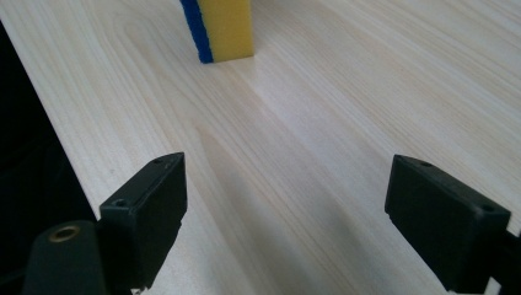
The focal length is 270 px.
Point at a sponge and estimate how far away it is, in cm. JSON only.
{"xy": [226, 28], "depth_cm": 14.7}
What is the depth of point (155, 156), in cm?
14.7
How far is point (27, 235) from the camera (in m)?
0.215
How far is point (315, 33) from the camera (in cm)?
17.4
